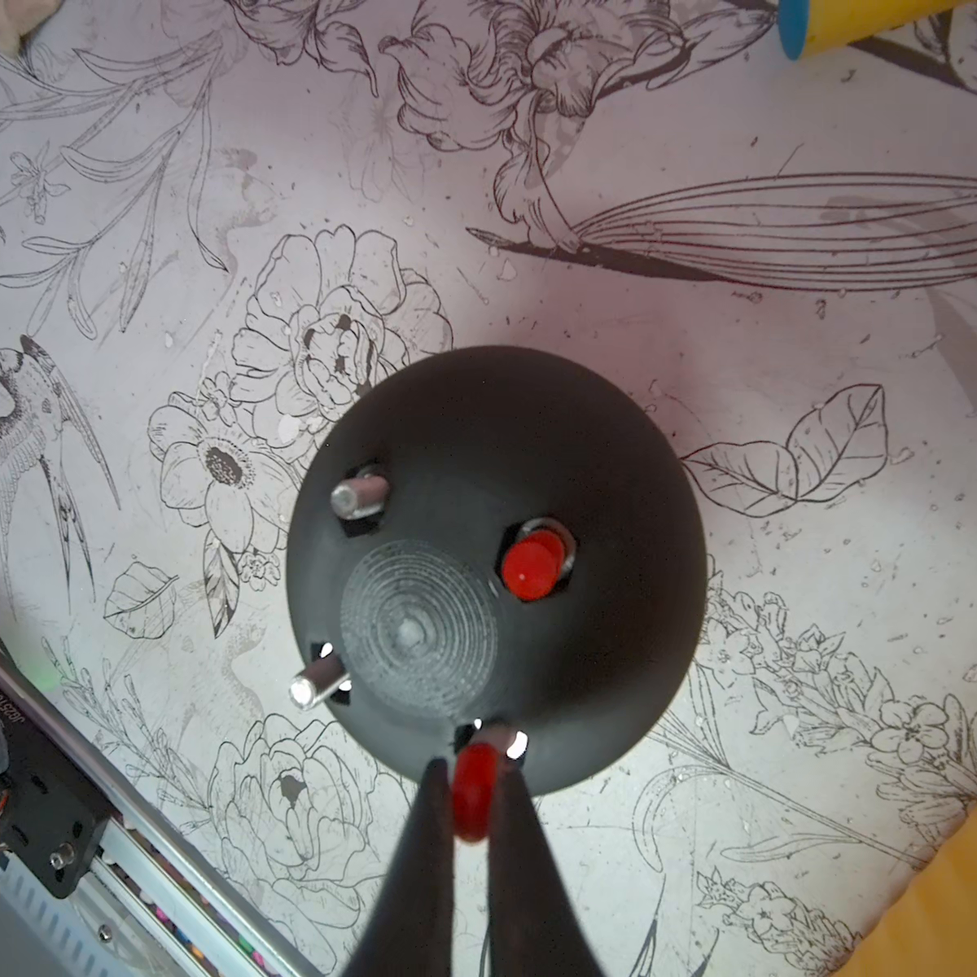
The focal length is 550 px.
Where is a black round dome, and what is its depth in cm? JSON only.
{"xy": [501, 439], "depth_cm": 11.7}
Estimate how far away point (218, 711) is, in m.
0.286
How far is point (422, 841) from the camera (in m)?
0.074
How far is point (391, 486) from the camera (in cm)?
11.8
